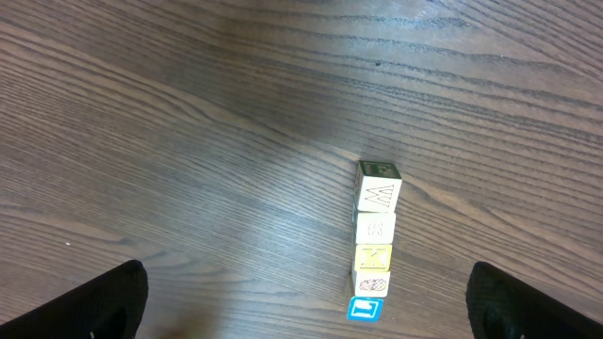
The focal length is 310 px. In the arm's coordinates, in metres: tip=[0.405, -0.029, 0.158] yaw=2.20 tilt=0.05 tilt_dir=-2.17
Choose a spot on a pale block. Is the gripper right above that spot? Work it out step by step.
Pale block: pixel (378, 175)
Spot straight below the gripper: (305, 129)
Error right in the picture ≈ 0.056 m
Error up in the picture ≈ -0.028 m
Picture right, in the arm's axes = (cos(yaw), sin(yaw)) = (cos(2.20), sin(2.20)) = (-0.589, 0.808)
Picture up, in the arm's axes = (-sin(yaw), cos(yaw)) = (-0.808, -0.589)
Move = error right * picture right + error up * picture up = 0.056 * (-0.589, 0.808) + (-0.028) * (-0.808, -0.589) = (-0.010, 0.062) m
Target = tip + move = (0.405, -0.029) + (-0.010, 0.062) = (0.395, 0.033) m
Length of the move = sqrt((-0.010)^2 + 0.062^2) = 0.063 m
Lined up (within 0.02 m)? 0.063 >= 0.02, so no
